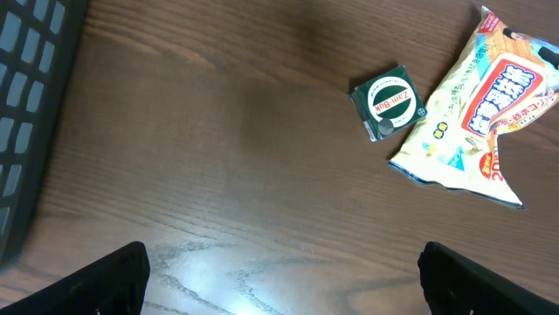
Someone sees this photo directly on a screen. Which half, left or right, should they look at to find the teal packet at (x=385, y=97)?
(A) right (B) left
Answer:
(A) right
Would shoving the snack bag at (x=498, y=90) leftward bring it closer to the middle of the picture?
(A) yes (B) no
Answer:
(A) yes
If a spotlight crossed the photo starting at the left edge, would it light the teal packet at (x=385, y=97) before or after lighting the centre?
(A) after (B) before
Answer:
(A) after
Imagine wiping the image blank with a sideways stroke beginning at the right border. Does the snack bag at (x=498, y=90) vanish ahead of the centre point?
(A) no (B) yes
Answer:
(B) yes
